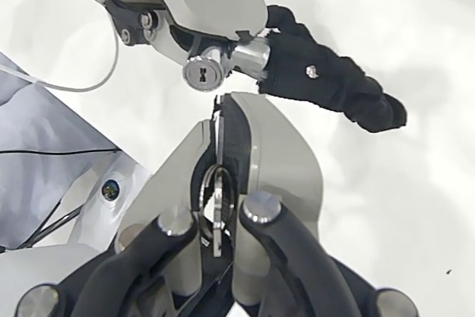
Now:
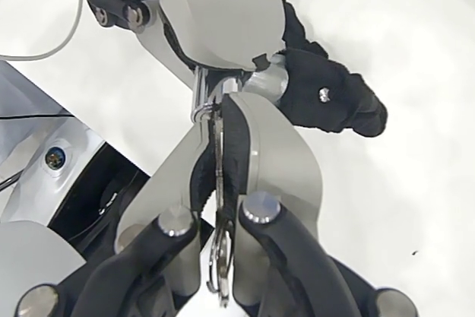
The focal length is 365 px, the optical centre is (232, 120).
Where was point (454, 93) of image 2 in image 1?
[472, 102]
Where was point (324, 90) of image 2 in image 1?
moved
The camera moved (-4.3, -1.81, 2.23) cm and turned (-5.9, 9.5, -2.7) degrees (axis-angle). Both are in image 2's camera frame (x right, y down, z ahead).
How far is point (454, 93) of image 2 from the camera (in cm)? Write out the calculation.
Match in image 1: (472, 102)
Lens distortion: too large to triangulate
Depth ≈ 34.1 cm
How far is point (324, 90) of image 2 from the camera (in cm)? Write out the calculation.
Match in image 1: it moved, so can't triangulate
Depth ≈ 16.5 cm
